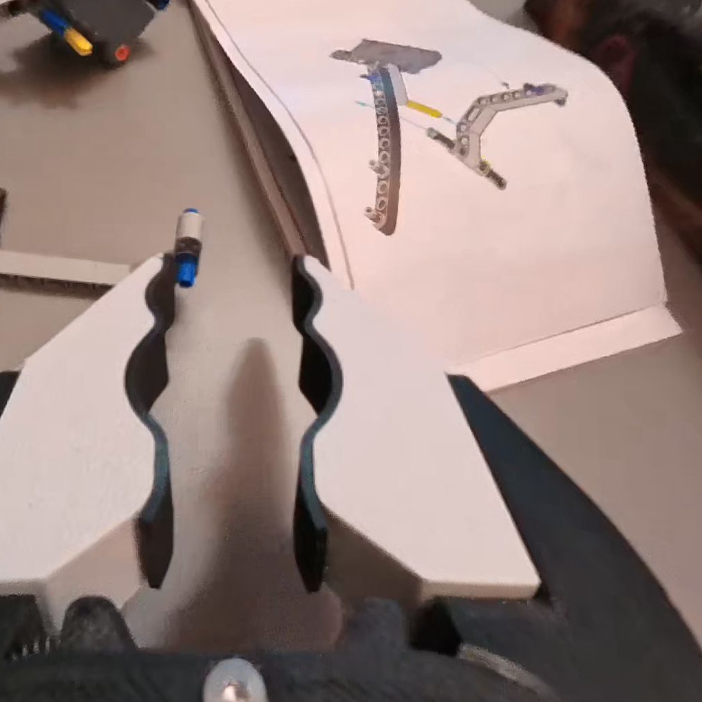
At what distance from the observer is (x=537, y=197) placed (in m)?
0.199

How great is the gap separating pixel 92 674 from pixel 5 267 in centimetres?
14.2

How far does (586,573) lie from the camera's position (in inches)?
2.88

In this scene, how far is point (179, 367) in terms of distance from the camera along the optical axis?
16.3cm

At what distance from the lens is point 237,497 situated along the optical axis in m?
0.156

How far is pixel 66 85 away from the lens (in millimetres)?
187

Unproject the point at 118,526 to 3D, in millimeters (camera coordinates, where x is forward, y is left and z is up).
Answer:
(65, 29, -21)

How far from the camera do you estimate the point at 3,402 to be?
0.253 feet

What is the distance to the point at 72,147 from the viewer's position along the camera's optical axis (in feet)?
0.585

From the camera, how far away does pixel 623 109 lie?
0.708ft

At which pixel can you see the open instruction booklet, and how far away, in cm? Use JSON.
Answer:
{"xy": [396, 49], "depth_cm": 21.8}

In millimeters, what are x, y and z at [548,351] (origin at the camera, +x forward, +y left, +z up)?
(205, -61, 2)
